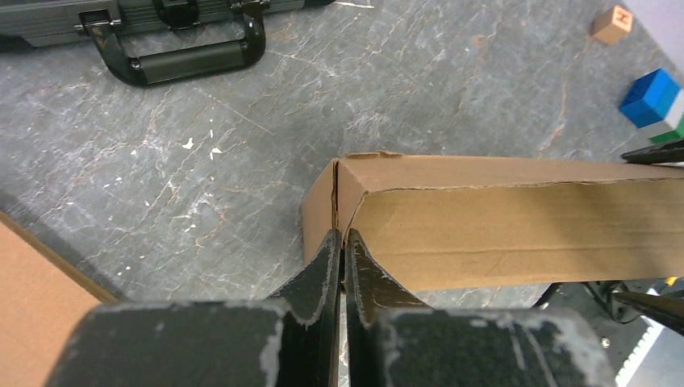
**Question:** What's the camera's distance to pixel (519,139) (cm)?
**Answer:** 41.1 centimetres.

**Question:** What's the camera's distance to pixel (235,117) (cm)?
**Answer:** 33.5 centimetres.

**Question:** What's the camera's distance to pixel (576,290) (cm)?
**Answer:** 38.9 centimetres.

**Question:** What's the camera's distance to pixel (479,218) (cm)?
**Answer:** 20.3 centimetres.

